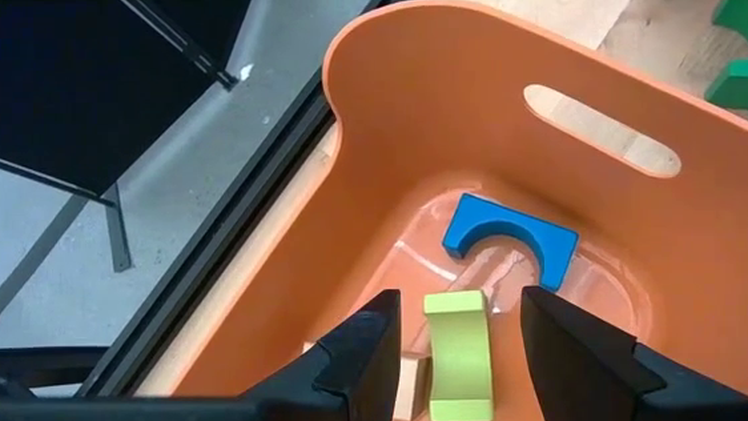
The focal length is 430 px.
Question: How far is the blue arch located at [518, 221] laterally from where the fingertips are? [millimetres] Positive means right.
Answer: 37

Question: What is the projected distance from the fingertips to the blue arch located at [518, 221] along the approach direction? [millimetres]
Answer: 103

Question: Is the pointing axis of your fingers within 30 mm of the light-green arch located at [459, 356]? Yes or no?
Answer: No

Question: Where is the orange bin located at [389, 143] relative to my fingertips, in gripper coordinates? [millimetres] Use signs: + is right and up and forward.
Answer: (-25, 29, 111)

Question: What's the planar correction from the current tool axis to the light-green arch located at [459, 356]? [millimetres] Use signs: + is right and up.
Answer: (9, -71)

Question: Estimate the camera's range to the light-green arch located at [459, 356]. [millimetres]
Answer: 213

